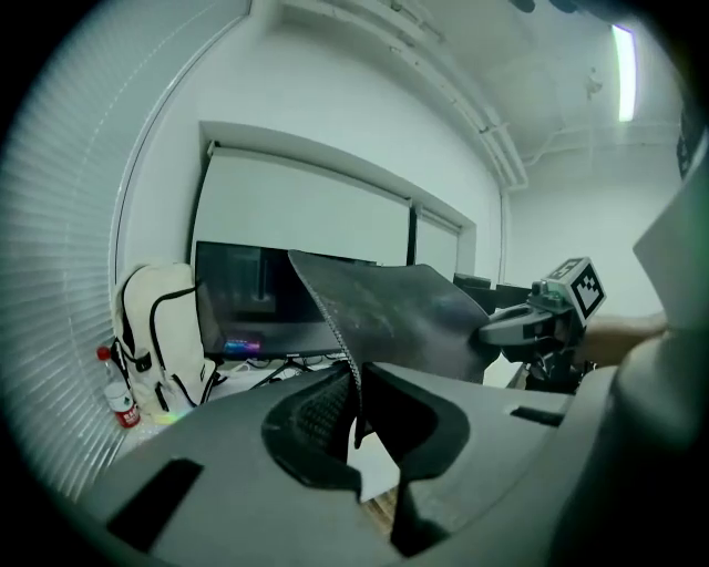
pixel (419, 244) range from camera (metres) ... 1.34
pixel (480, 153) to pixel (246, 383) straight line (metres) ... 3.10
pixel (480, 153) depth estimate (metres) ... 1.58
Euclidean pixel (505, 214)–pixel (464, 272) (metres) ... 1.61
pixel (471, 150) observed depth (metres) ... 1.47
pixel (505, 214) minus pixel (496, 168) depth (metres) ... 0.31
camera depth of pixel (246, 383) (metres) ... 0.47
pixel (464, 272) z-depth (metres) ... 1.58
